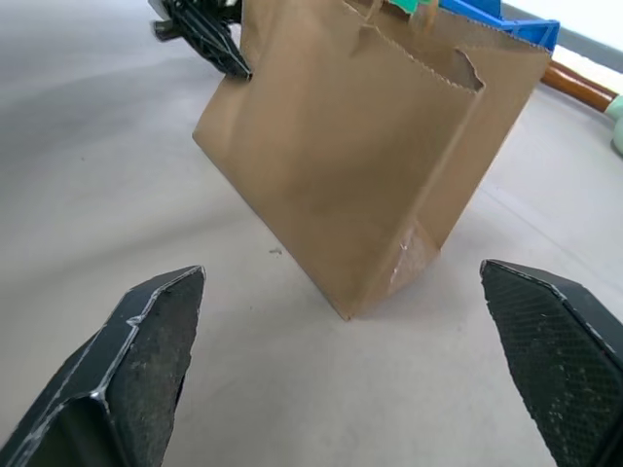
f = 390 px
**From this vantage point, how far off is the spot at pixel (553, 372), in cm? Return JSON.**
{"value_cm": 7.2}

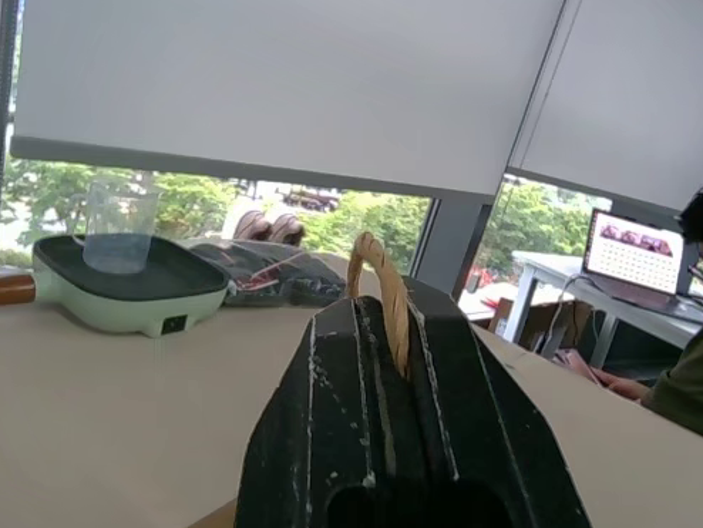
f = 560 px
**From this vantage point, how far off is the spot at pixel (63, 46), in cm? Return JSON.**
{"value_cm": 67.1}

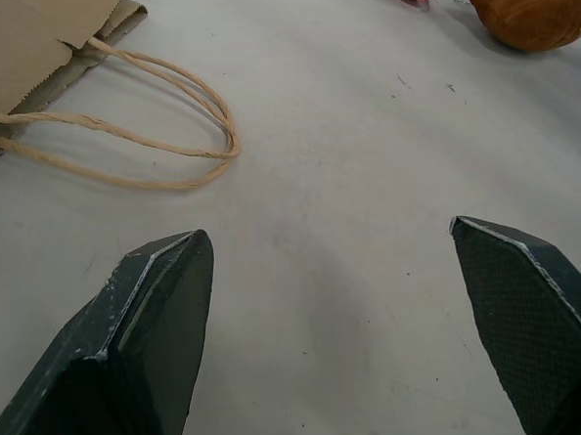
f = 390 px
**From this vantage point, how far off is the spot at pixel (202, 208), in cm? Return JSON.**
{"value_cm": 15.9}

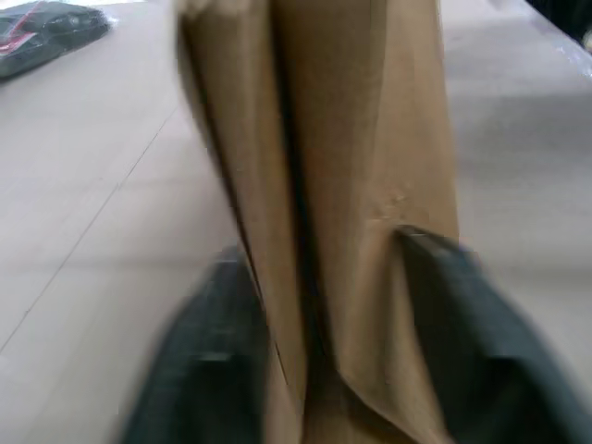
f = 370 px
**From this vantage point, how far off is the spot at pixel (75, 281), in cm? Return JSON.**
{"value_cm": 19.4}

